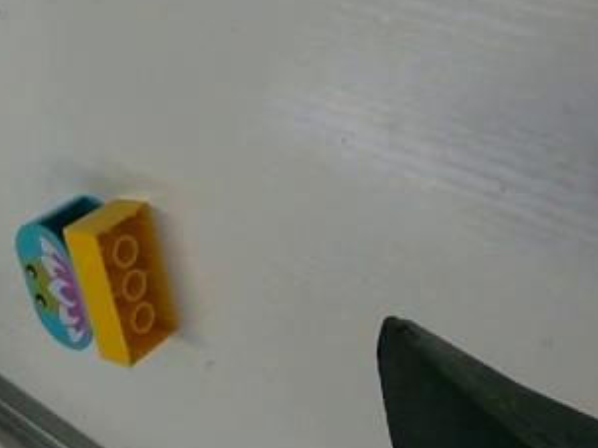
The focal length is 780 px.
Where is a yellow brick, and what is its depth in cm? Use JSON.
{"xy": [113, 245], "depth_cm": 31.5}
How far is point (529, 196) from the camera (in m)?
0.217
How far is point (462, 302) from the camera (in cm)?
24.6
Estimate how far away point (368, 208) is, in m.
0.254
